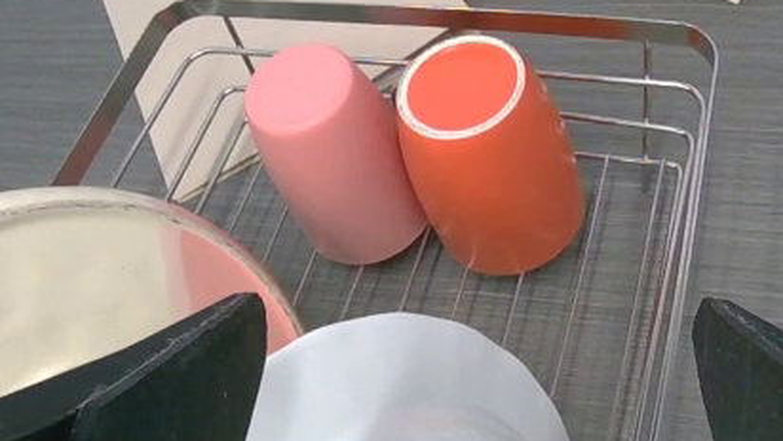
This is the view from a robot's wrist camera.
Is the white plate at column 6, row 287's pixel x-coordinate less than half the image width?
yes

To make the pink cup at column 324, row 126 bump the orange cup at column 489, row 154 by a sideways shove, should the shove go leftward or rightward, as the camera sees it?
rightward

